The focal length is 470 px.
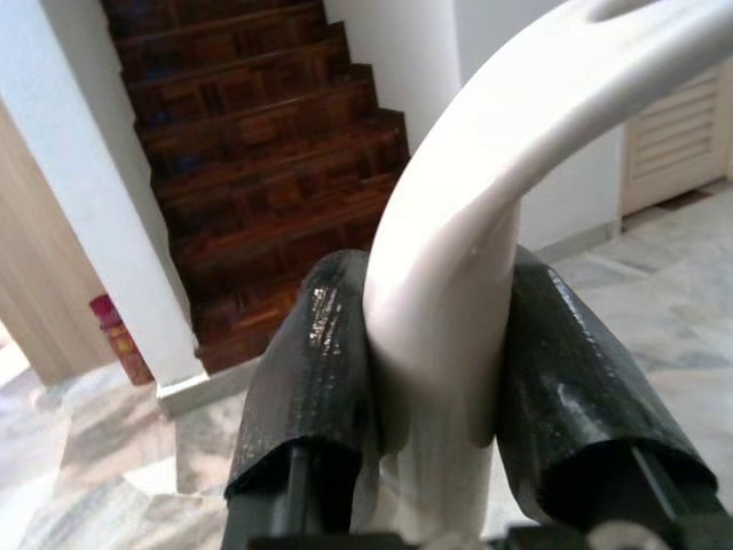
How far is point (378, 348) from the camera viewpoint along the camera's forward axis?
6.6 centimetres

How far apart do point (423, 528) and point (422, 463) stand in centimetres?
1.9

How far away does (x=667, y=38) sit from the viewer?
77 millimetres

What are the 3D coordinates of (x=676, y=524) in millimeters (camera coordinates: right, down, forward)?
(55, 45, 82)

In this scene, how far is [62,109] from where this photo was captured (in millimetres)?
947

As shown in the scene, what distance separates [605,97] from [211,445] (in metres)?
1.29

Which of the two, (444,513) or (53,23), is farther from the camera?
(53,23)

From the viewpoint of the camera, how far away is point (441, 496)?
0.08 meters

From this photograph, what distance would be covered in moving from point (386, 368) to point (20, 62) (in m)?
1.17

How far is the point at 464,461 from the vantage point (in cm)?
7.6

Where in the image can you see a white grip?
(457,253)

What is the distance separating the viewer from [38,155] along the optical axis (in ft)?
3.17

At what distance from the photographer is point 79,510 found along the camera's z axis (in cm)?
110.0

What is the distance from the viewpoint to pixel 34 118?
36.76 inches

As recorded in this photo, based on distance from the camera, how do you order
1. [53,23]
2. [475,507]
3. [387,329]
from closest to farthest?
[387,329], [475,507], [53,23]

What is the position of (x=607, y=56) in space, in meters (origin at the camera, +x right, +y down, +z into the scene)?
(0.043, -0.037, 0.082)

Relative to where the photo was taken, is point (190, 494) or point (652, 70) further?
point (190, 494)

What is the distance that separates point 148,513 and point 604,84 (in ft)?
4.11
